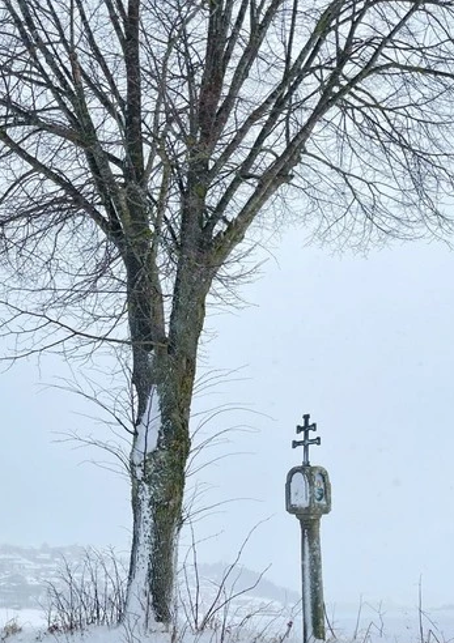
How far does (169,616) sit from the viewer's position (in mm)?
5122

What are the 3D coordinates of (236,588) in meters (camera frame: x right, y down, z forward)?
(0.07, 1.92, 5.15)

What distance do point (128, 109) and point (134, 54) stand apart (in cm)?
44

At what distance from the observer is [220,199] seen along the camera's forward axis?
626 cm

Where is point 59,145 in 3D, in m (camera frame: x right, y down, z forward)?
(-1.42, -1.49, 6.33)

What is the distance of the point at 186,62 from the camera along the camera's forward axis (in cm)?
559

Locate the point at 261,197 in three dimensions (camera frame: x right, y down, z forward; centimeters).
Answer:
(29, -104, 630)

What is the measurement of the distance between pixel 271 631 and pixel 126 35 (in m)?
5.01

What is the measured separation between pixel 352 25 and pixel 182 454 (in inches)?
156

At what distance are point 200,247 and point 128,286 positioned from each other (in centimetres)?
71

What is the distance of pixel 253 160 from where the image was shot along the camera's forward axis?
238 inches

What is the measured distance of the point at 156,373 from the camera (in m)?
5.63

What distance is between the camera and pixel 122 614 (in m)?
5.06

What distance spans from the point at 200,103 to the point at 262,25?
3.08 feet

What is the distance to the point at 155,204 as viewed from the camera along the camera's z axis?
5450 mm

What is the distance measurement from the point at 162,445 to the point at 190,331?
96 cm

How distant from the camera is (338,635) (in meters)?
5.88

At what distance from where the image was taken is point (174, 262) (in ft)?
19.2
